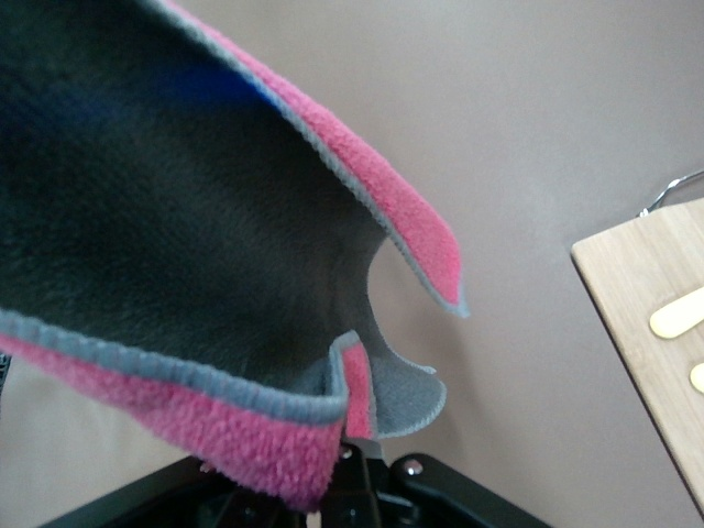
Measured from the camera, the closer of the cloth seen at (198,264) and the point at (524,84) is the cloth seen at (198,264).
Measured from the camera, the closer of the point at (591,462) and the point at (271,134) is the point at (271,134).
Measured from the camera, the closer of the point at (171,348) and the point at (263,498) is the point at (263,498).
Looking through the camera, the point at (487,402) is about 38.7 cm away.
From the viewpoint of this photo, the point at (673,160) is 36.5 cm away.
